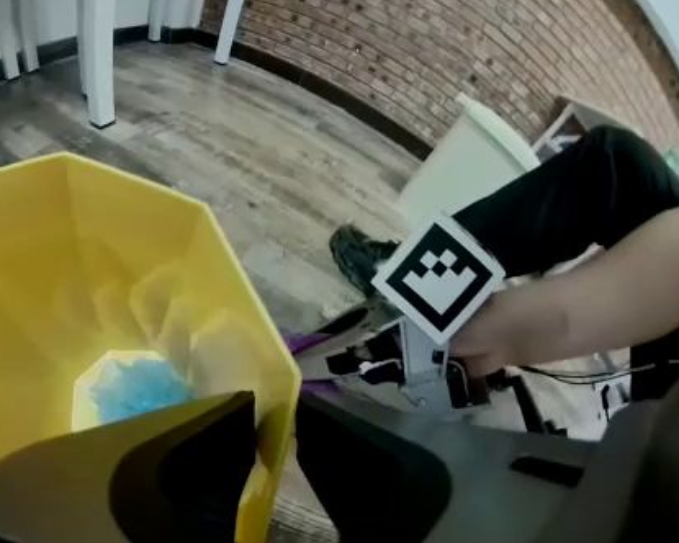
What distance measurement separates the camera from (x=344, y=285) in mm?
535

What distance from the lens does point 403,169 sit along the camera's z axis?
112.2 cm

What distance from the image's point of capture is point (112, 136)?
0.405 meters

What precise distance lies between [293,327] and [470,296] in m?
0.317

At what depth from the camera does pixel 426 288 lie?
0.163m

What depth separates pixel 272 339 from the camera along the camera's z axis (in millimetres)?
99

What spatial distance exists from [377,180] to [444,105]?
0.665 metres

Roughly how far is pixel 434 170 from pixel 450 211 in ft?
0.455

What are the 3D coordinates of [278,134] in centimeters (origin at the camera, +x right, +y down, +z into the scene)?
(-18.6, -46.6, 75.5)

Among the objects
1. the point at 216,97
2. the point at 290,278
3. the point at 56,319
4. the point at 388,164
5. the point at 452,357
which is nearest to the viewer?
the point at 56,319

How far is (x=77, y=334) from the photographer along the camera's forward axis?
0.111 m

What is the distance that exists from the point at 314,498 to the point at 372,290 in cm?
39.9

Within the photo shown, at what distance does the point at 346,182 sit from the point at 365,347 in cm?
68.1

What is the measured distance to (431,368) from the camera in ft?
0.557

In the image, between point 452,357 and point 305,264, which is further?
point 305,264

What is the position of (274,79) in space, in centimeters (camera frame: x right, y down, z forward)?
(-28.8, -101.2, 106.8)

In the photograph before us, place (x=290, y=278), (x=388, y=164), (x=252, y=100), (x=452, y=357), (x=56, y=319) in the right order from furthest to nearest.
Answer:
(x=388, y=164) > (x=252, y=100) > (x=290, y=278) > (x=452, y=357) > (x=56, y=319)

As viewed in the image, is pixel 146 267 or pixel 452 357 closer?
pixel 146 267

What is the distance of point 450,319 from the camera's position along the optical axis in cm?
16.1

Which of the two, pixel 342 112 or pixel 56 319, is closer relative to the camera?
pixel 56 319

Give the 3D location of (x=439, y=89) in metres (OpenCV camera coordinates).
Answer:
(0.529, -0.876, 1.062)

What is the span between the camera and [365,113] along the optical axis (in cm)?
122.1

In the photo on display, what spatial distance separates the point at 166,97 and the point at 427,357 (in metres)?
0.996
